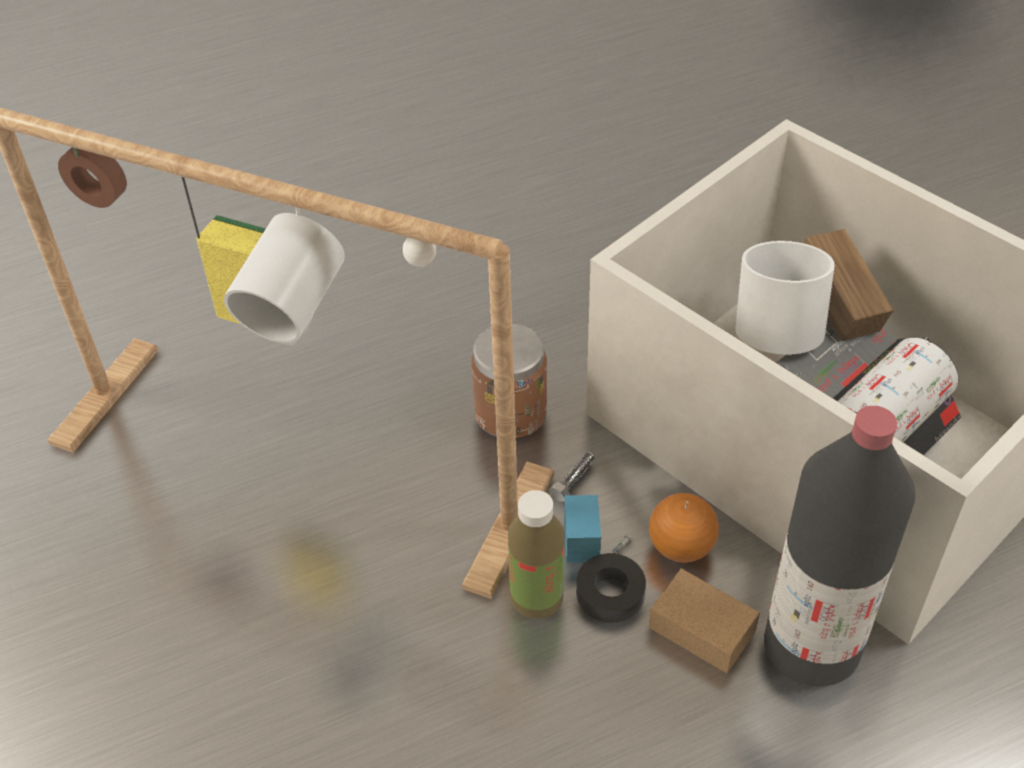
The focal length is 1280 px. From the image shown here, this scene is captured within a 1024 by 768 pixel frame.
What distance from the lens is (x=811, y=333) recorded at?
1229 millimetres

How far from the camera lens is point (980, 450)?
4.310ft

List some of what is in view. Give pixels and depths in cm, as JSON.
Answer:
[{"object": "bolt", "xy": [571, 478], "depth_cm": 128.7}, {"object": "bottle", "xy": [839, 552], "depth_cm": 99.3}]

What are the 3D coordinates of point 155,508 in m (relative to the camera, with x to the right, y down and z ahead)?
(-0.359, 0.125, 1.291)

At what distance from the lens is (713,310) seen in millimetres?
1429

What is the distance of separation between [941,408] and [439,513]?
50.9cm

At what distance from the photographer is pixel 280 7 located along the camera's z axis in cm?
191.8

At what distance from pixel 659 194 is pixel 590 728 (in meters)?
0.73

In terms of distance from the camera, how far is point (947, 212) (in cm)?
123.7

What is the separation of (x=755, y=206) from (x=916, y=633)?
0.47 m

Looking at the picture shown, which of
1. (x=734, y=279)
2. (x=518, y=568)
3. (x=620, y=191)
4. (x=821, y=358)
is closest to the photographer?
(x=518, y=568)

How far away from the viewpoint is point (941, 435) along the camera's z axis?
4.173 ft

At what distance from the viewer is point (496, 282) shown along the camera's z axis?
3.297 ft

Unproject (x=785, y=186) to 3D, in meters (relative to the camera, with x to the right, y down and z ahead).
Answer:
(0.293, -0.212, 1.376)

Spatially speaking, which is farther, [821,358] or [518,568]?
[821,358]

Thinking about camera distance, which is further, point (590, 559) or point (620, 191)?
point (620, 191)

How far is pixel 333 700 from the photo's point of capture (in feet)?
3.75

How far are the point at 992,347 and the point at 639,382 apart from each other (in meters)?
0.36
